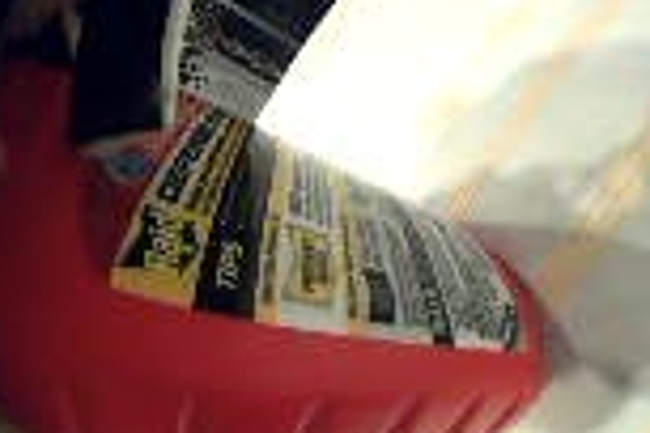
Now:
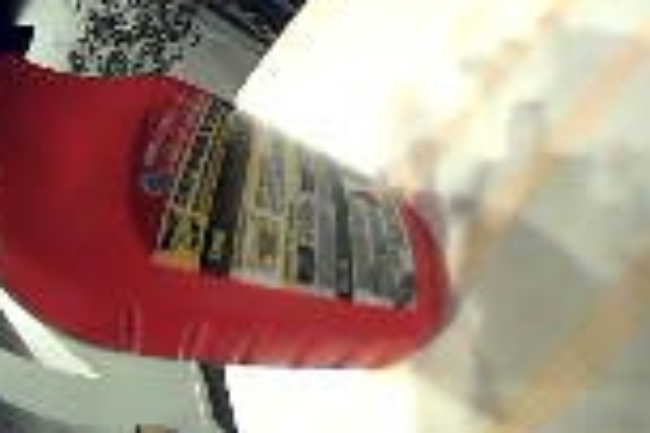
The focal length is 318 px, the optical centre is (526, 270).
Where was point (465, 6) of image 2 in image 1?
[488, 22]
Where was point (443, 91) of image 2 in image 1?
[480, 116]
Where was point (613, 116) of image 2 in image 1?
out of view
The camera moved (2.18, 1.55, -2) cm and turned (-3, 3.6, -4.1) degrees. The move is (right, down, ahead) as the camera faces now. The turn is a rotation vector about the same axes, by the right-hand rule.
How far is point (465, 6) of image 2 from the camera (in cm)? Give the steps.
Same point in image 1: (488, 22)
Lens distortion: too large to triangulate
Depth by eye ≈ 19.5 cm
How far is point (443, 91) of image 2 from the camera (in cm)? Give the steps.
Same point in image 1: (480, 116)
Lens distortion: too large to triangulate
Depth by eye ≈ 17.4 cm
